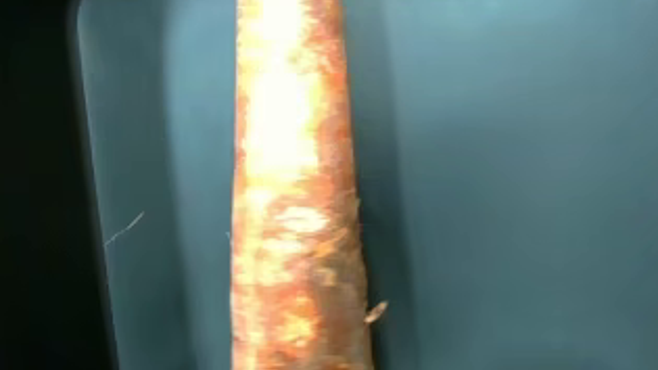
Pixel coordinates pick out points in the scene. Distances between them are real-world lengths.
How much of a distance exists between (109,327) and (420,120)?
0.251ft

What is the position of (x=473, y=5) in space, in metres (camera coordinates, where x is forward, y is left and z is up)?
(0.127, -0.027, 0.034)

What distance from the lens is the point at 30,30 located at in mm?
124

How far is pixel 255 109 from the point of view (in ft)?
0.374

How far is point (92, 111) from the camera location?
0.446 feet

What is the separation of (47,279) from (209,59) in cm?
5.1

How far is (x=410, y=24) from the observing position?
0.422ft

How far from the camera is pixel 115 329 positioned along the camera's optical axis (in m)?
0.143

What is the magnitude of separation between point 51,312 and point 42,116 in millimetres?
37

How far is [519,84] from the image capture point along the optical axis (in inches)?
5.06

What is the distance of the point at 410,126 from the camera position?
13.2 centimetres

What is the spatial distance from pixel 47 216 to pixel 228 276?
0.036 metres

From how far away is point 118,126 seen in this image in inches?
5.37

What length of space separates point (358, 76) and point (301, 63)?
0.066 ft

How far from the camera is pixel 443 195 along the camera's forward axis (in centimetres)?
13.3

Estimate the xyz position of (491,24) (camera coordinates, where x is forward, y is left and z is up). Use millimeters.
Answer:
(127, -31, 31)

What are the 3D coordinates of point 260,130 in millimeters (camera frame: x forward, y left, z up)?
(113, 11, 9)
